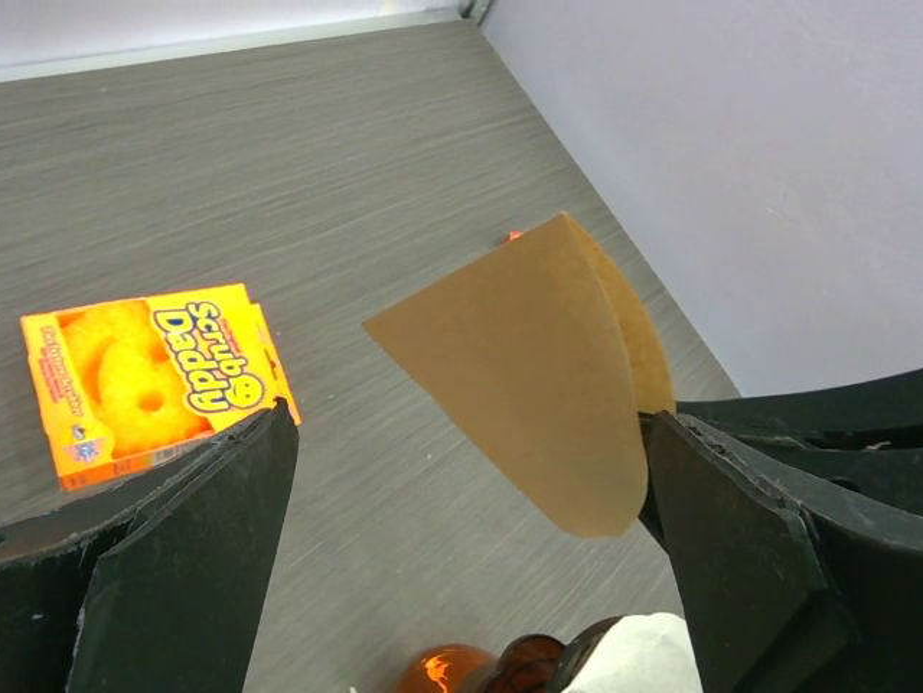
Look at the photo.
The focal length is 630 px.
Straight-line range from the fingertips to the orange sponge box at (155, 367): 0.324m.
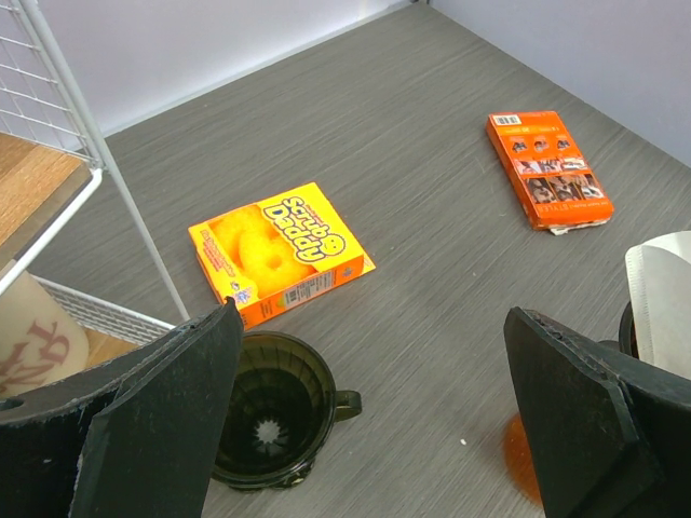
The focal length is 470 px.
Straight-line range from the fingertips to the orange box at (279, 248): 0.305m.
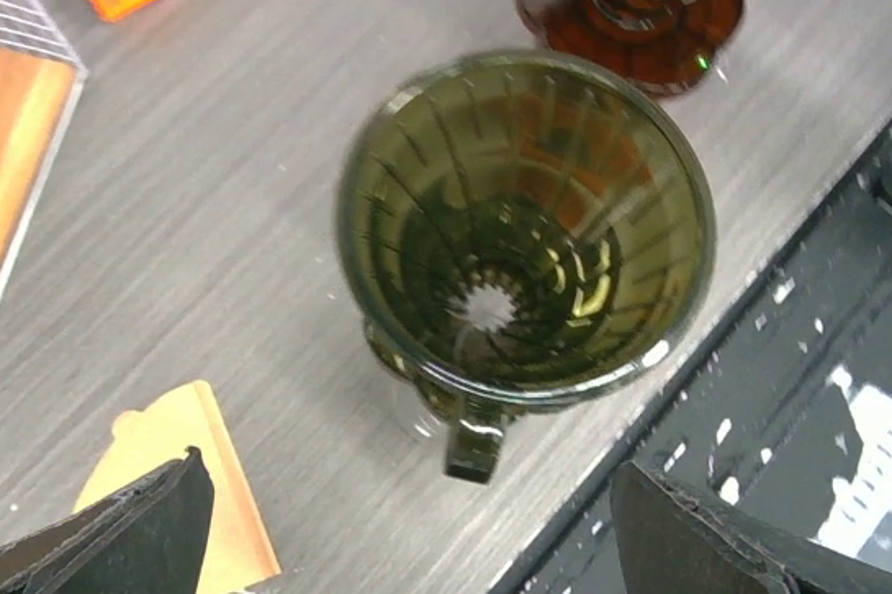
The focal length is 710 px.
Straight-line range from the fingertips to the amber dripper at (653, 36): 0.238m.
